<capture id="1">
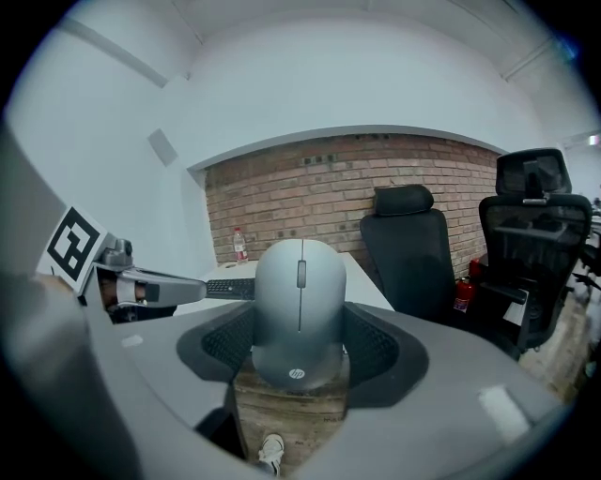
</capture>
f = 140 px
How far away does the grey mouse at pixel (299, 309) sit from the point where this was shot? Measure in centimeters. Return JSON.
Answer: {"estimate_cm": 7.8}
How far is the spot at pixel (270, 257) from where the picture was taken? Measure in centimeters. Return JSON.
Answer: {"estimate_cm": 9.1}
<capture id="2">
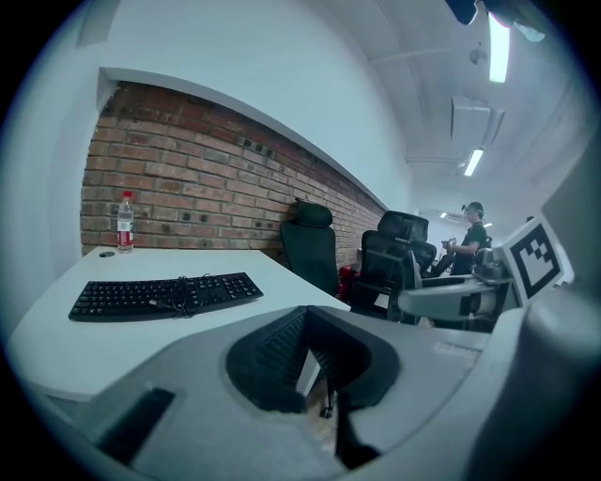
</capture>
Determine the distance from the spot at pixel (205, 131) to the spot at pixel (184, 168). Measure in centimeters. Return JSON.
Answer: {"estimate_cm": 19.5}
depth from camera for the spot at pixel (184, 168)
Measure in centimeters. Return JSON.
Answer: {"estimate_cm": 46.3}
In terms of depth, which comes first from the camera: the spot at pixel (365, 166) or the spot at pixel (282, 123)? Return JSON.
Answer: {"estimate": "spot at pixel (282, 123)"}
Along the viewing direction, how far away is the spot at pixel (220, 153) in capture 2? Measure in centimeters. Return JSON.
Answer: {"estimate_cm": 55.0}
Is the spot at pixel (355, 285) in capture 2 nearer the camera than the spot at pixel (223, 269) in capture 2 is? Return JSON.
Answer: {"estimate": false}
